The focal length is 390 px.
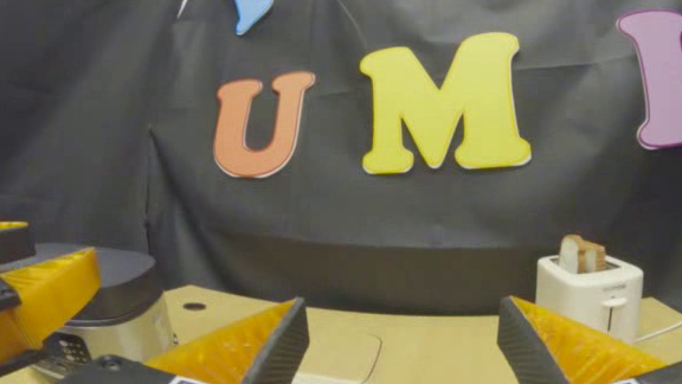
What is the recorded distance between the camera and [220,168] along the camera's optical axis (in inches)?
40.86

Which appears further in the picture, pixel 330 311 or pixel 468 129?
pixel 330 311

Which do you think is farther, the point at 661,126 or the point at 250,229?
the point at 250,229

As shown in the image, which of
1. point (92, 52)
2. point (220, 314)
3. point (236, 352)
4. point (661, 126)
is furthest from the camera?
point (92, 52)

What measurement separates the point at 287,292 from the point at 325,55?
2.194 feet

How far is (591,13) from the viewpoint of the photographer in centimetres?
57.3

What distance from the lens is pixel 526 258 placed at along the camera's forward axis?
0.661 metres

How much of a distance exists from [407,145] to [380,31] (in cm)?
32.8

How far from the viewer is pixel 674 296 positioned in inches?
20.75

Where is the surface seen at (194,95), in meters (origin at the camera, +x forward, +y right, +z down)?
(1.136, -0.471, -0.332)

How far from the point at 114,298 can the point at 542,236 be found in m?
0.676

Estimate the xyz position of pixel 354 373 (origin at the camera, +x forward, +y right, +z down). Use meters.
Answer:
(0.525, 0.010, 0.310)

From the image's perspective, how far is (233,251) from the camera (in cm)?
99.0

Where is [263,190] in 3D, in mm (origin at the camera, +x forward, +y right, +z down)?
(959, -194, -4)

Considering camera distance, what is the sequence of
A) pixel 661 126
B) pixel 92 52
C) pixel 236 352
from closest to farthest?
pixel 236 352 → pixel 661 126 → pixel 92 52

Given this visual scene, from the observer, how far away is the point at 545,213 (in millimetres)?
636

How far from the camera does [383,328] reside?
715 mm

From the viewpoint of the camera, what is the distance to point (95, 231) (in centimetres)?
99.1

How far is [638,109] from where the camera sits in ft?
1.746

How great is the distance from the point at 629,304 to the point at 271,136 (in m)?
0.866

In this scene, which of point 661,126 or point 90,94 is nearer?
point 661,126

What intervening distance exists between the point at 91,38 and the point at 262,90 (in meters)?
0.632

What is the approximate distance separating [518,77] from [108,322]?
0.786 metres
